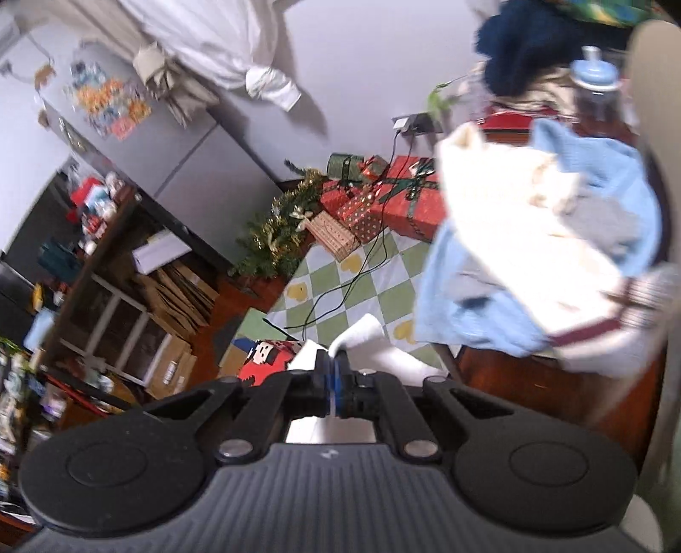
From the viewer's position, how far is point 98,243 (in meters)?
1.131

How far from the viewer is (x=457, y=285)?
13.97 inches

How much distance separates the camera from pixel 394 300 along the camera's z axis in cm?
102.0

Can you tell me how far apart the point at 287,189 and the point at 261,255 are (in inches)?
21.33

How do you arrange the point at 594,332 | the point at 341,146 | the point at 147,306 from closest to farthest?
1. the point at 594,332
2. the point at 341,146
3. the point at 147,306

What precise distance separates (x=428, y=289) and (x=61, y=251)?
4.911ft

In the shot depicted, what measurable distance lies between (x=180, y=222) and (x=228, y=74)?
0.719 meters

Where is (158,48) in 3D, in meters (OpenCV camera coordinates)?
(-0.703, -0.958, 0.889)

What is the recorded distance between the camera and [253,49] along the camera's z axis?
83.3 centimetres

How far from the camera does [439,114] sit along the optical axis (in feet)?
3.018

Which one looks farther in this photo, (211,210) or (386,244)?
(211,210)

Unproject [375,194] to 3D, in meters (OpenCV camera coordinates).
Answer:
(0.159, -0.303, 1.060)

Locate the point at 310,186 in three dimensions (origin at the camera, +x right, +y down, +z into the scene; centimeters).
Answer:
(-9.5, -46.3, 148.6)

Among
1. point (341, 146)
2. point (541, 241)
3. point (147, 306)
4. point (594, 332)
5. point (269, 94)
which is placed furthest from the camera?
point (147, 306)

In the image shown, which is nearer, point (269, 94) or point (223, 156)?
point (269, 94)

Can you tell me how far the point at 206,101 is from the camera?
45.61 inches

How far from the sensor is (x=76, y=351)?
4.315 ft

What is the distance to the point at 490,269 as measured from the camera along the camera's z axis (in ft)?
0.960

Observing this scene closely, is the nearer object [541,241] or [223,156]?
[541,241]

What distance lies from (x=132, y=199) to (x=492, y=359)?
1507 millimetres

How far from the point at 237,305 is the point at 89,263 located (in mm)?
758

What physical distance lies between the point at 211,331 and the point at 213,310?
13.5cm

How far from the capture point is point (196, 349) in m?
1.535
